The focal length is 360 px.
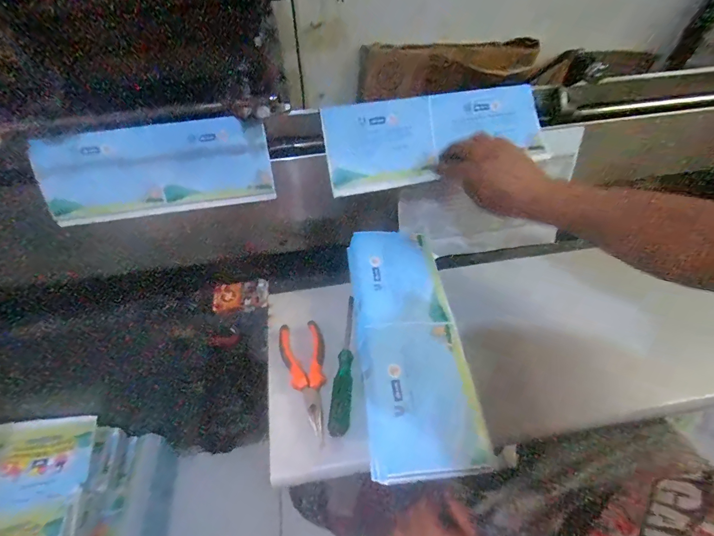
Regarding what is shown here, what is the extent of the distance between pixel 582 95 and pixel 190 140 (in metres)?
0.569

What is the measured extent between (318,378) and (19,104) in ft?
1.642

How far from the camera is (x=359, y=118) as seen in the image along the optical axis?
0.486 metres

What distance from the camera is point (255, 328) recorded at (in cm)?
65.7

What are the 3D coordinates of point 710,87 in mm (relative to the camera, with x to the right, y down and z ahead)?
(570, -292, 578)

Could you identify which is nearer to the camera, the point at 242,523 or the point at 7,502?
the point at 7,502

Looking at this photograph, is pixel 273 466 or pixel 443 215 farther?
pixel 443 215

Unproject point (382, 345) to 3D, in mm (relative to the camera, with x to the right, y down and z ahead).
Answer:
(29, 88, 410)

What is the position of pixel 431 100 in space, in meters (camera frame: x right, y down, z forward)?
(0.104, -0.235, 0.498)

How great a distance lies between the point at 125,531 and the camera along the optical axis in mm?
750

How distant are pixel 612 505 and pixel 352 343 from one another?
33.2cm

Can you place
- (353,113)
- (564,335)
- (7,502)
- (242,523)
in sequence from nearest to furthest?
1. (353,113)
2. (564,335)
3. (7,502)
4. (242,523)

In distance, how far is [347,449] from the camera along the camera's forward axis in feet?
1.345

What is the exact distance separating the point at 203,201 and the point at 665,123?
71.9 cm

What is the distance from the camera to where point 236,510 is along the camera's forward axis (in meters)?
0.922

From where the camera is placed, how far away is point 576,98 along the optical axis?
0.534m

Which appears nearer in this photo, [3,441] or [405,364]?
[405,364]

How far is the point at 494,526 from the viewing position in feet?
1.383

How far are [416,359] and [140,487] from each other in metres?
0.797

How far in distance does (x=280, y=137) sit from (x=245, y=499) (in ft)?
3.019

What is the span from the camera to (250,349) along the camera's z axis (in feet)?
2.172

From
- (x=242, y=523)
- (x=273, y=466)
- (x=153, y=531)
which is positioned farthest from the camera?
(x=242, y=523)

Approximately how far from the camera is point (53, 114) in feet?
1.462
